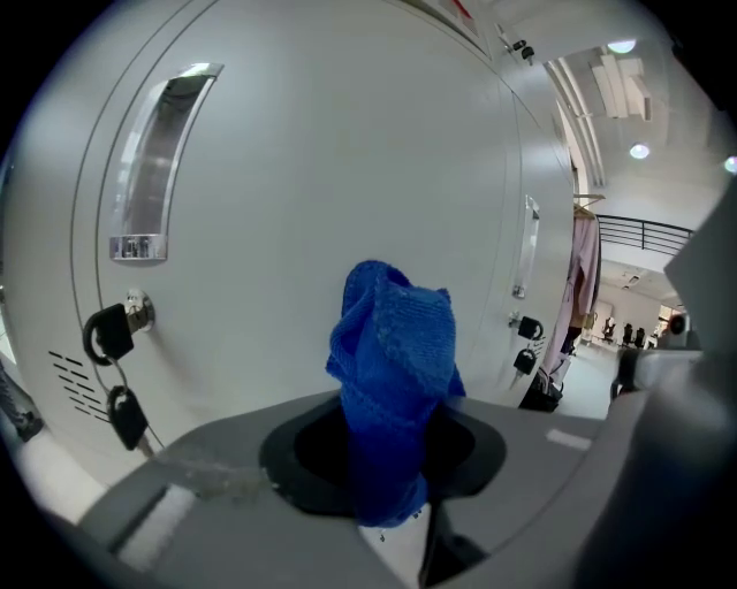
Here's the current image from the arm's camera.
<question>What's the depth to pixel column 434, row 216? [centimeters] Reply in plain English.</question>
<answer>The range from the camera to pixel column 434, row 216 is 9.3 cm.</answer>
<question>Which is farther away in this picture, pixel column 405, row 381 or pixel column 323, row 365? Reply in plain English.</question>
<answer>For pixel column 405, row 381 versus pixel column 323, row 365, the deeper object is pixel column 323, row 365.</answer>
<question>Q: distance between the grey locker door at column 299, row 184 and pixel column 220, row 278? [centimeters] Reply in plain English.</question>
<answer>Measured point to point, the grey locker door at column 299, row 184 and pixel column 220, row 278 are 5.4 cm apart.</answer>
